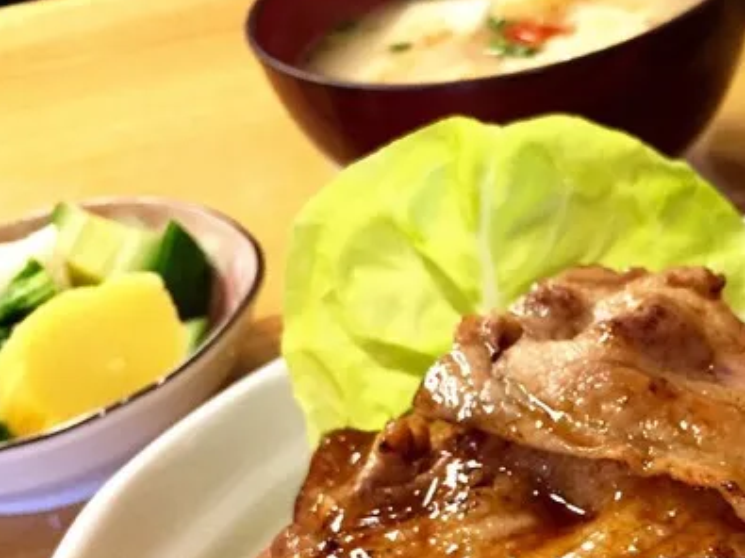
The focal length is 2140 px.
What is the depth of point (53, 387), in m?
0.432
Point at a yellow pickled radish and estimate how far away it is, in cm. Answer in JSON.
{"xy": [87, 351], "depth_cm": 43.6}
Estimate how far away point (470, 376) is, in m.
0.353
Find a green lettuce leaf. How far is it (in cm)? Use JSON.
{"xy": [483, 247], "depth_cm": 42.4}
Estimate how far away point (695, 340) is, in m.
0.356
